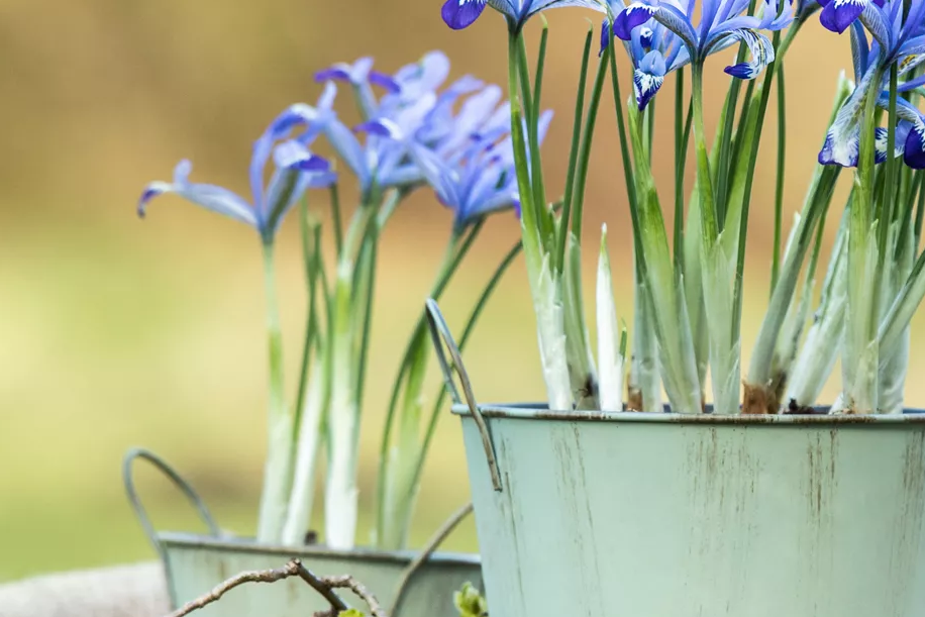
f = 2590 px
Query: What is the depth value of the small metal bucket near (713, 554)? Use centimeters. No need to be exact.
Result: approximately 72 centimeters
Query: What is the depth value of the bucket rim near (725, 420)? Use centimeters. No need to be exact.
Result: approximately 71 centimeters
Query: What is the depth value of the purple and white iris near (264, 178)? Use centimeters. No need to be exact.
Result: approximately 89 centimeters
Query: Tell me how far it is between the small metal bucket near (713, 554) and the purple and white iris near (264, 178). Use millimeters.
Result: approximately 257 millimeters
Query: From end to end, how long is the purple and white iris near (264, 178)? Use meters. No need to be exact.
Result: approximately 0.06 meters
